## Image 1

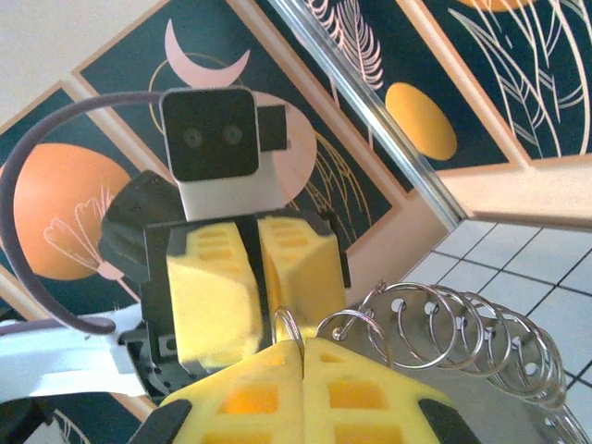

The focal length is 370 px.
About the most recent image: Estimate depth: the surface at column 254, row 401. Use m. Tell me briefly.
Maybe 0.069m.
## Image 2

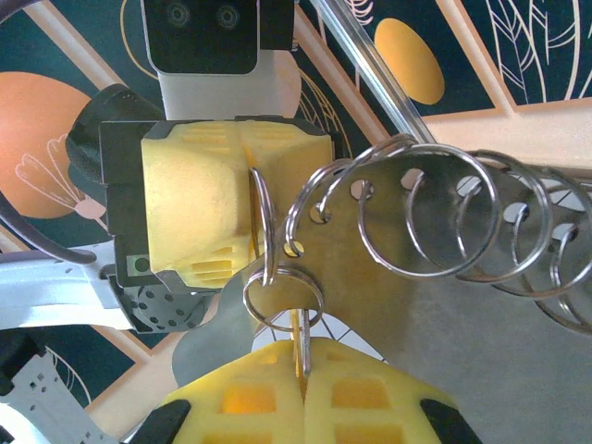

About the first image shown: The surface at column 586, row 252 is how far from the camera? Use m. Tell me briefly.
I'd say 0.479m.
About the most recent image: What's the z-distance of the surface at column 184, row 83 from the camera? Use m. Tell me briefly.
It's 0.143m away.
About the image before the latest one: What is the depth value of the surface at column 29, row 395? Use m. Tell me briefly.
Its depth is about 0.306m.
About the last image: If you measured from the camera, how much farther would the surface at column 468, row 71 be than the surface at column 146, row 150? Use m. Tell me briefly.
Depth difference is 0.468m.
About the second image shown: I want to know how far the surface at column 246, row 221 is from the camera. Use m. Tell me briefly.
0.074m, roughly.
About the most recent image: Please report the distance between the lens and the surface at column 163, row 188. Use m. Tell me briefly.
Close to 0.084m.
